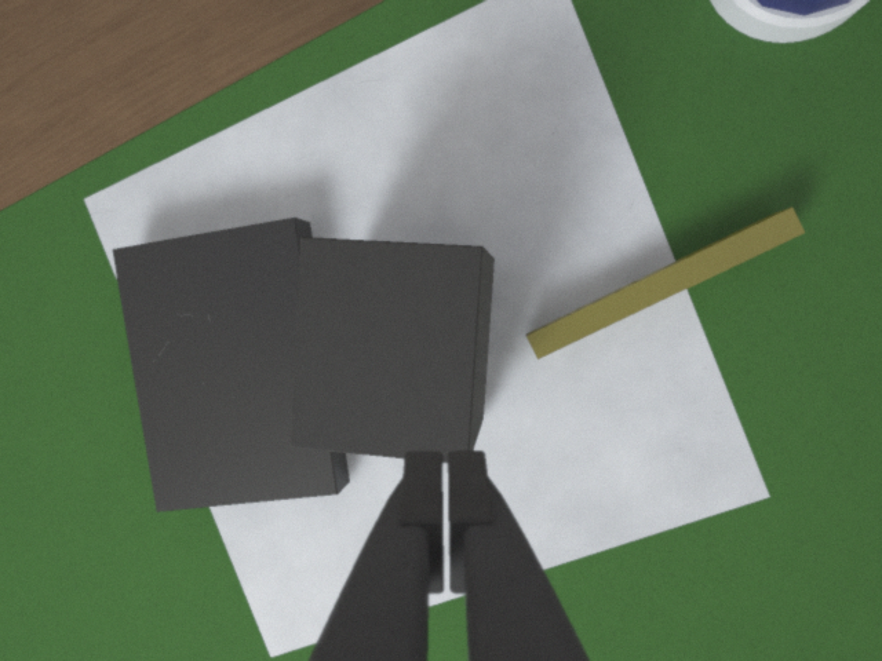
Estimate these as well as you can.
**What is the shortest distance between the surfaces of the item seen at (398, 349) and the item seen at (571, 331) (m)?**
0.02

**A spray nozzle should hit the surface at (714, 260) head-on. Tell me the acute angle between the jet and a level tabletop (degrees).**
90

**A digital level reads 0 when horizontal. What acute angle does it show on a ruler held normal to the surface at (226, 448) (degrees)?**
90

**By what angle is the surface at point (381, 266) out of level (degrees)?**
0

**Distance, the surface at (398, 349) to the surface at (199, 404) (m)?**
0.16

